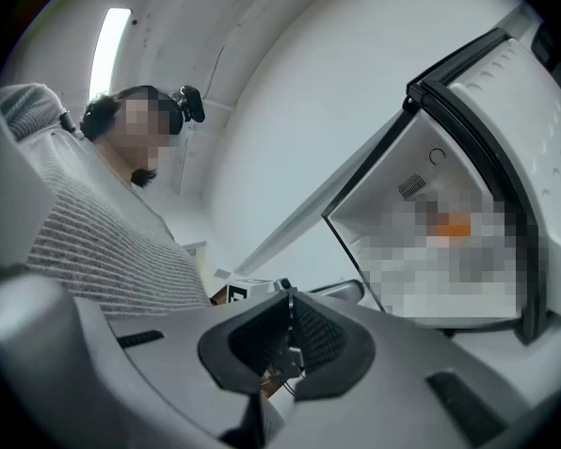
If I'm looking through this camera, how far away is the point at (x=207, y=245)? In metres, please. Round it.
2.1
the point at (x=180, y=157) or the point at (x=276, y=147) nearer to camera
point at (x=276, y=147)
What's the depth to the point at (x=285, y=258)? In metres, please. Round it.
1.4
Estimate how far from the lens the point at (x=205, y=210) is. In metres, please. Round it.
2.3
